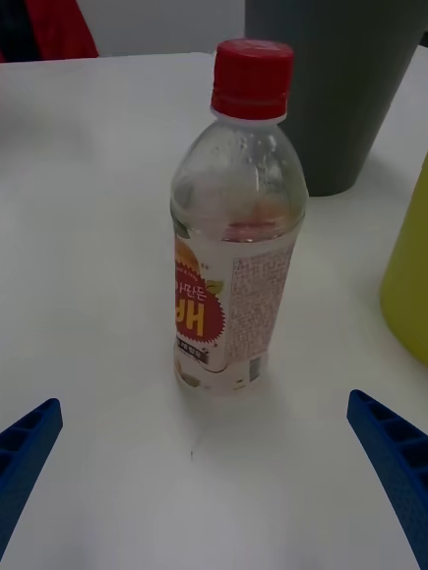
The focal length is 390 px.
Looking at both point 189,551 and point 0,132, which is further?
point 0,132

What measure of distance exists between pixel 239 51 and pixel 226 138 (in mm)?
31

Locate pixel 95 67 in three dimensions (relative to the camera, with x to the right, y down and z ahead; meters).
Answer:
(-0.252, -0.465, 0.823)

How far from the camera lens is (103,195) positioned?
1.486 feet

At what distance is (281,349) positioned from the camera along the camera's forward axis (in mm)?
306

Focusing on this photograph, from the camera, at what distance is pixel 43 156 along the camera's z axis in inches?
20.13

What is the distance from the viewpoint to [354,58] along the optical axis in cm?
37.0

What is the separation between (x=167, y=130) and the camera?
24.06 inches

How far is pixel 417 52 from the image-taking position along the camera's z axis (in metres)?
1.045

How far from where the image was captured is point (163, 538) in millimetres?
199

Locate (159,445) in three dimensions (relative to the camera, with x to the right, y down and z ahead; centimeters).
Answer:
(-3.4, 10.0, 23.6)

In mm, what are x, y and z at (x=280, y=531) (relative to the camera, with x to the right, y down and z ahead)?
(37, 136, 208)

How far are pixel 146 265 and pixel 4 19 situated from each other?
1128 mm

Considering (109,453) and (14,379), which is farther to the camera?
(14,379)

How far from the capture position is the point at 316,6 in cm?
34.3

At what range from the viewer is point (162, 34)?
132.5cm

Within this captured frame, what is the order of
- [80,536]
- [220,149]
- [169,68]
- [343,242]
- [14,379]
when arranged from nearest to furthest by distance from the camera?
[220,149], [80,536], [14,379], [343,242], [169,68]

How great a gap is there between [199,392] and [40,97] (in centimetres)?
63.7

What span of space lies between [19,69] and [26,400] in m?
0.779

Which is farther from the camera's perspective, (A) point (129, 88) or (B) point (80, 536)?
(A) point (129, 88)

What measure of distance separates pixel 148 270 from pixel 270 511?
0.224 m

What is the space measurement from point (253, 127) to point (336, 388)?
20.1 cm

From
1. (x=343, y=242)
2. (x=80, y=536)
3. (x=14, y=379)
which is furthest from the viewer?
(x=343, y=242)
